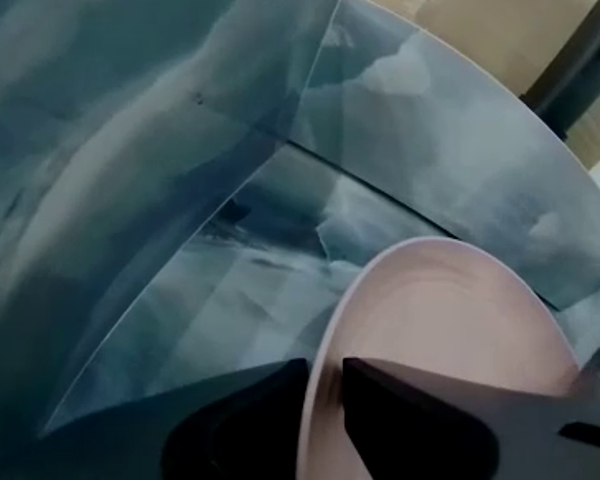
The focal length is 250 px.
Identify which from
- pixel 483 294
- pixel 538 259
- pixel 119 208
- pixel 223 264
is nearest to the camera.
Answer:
pixel 119 208

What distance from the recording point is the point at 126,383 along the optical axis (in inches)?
3.07

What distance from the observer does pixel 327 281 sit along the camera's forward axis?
0.468ft

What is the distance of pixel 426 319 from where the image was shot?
0.142m

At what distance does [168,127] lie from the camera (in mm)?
71

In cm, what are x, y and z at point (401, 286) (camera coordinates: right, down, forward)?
(5.9, 2.7, 13.7)

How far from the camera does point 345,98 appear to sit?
0.174 meters

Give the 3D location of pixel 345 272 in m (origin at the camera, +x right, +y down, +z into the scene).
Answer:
(0.028, 0.021, 0.152)

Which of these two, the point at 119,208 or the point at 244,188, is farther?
the point at 244,188

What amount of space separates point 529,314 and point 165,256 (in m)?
0.252

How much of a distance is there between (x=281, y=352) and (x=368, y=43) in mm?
197

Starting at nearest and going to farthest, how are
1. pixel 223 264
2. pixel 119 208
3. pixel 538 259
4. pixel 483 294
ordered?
pixel 119 208 → pixel 223 264 → pixel 483 294 → pixel 538 259

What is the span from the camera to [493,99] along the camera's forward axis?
13.1 centimetres

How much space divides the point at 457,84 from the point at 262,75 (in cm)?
13.1

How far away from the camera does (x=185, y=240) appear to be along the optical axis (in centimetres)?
12.4

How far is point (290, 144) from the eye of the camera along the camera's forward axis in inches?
8.67

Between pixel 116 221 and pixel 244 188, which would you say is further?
pixel 244 188

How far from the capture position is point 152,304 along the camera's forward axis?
0.330ft

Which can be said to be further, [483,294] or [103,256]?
[483,294]

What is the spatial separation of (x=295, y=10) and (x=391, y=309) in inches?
6.49

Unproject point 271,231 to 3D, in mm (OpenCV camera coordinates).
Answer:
(-18, -5, 152)

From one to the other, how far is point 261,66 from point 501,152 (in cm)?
18.0

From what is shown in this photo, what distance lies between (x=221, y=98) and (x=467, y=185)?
0.195 metres
